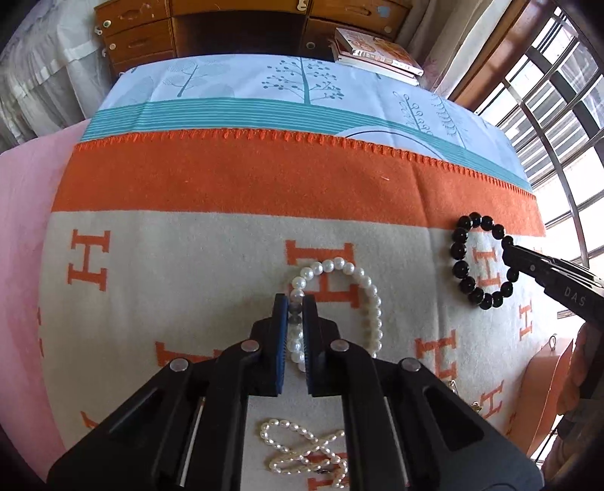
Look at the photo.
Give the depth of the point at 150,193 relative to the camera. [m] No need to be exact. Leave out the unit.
0.14
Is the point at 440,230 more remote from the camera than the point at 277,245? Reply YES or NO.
YES.
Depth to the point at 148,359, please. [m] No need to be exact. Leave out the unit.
0.11
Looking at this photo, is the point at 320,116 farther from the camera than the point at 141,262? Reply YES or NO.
YES.
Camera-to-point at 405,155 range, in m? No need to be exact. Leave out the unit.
0.19
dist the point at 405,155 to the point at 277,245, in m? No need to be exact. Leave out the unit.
0.15
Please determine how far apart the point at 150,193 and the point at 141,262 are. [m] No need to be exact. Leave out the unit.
0.05
